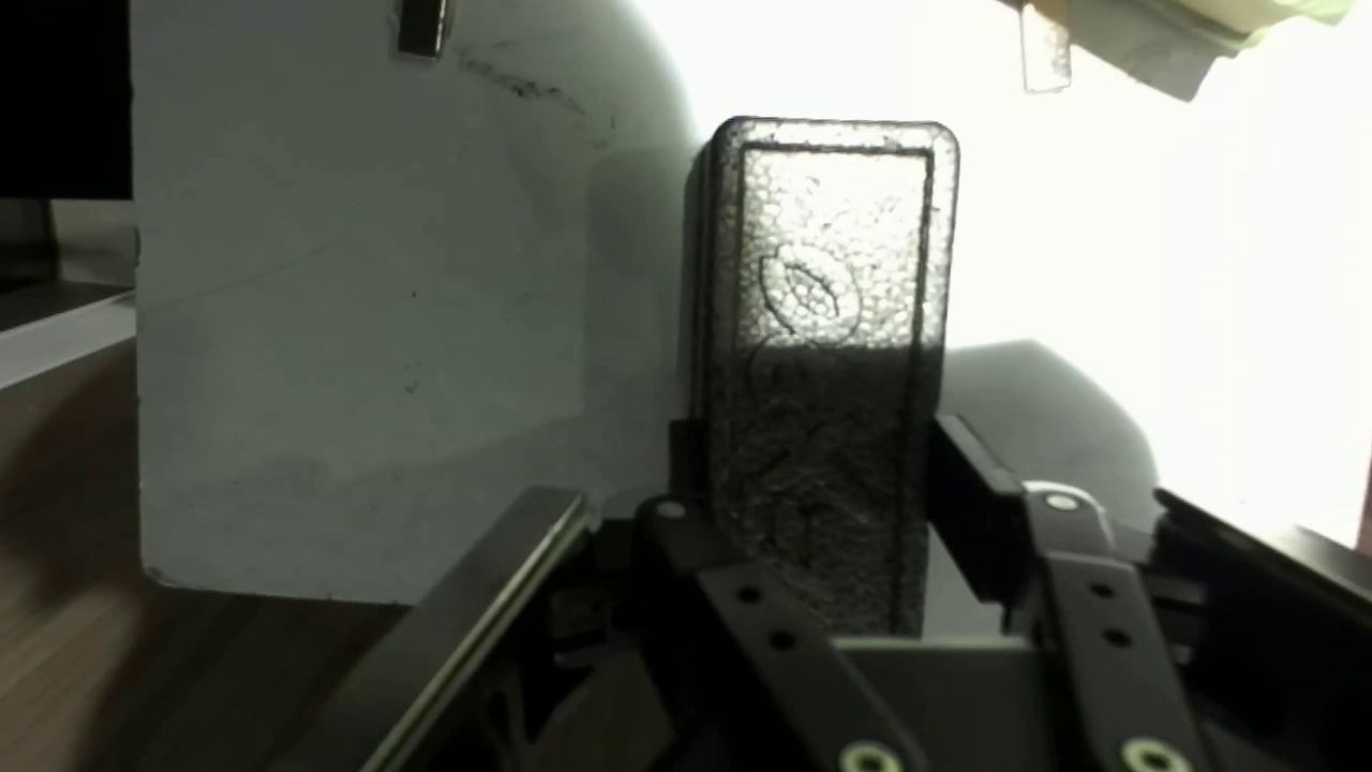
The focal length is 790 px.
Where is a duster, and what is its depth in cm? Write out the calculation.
Pixel: (831, 247)
Opposite edges: (693, 364), (939, 383)
Span in pixels = √((939 − 693)² + (383 − 364)²) = 247 px
Real span ≈ 5.1 cm
Depth = focal length × real span ÷ span in pixels = 790 × 5.1 ÷ 247 = 16.3 cm
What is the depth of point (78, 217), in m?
1.244
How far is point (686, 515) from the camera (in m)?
0.123
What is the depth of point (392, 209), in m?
0.192
